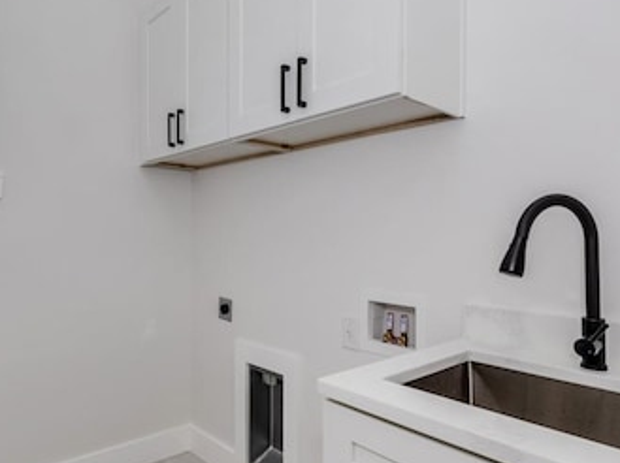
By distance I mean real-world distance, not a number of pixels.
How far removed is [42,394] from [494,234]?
192cm

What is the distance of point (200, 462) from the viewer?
7.83 ft

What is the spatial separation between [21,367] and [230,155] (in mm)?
1264

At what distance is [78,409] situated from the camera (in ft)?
7.00

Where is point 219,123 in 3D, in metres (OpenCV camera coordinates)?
(-0.34, -0.40, 1.80)

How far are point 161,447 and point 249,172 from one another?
4.76ft

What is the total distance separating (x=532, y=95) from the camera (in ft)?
4.34

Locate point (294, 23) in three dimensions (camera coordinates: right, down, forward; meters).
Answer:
(-0.05, -0.63, 1.49)

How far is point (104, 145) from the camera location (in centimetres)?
222

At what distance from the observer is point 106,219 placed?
223 centimetres

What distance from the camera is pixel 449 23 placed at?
1.40 meters

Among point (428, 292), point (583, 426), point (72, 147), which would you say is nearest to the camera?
point (583, 426)

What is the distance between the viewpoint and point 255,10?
164cm

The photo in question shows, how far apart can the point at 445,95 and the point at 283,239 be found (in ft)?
2.88

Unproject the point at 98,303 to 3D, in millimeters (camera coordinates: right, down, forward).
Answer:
(-989, 340, 2206)

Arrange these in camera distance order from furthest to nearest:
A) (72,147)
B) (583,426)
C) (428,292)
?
(72,147), (428,292), (583,426)

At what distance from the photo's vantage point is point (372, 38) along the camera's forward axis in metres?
1.29

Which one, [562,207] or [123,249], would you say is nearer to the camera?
[562,207]

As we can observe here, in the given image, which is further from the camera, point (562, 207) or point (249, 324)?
point (249, 324)

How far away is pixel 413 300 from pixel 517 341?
336 mm

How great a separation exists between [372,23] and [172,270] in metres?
1.64

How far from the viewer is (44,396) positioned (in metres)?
2.03

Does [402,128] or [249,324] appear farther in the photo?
[249,324]
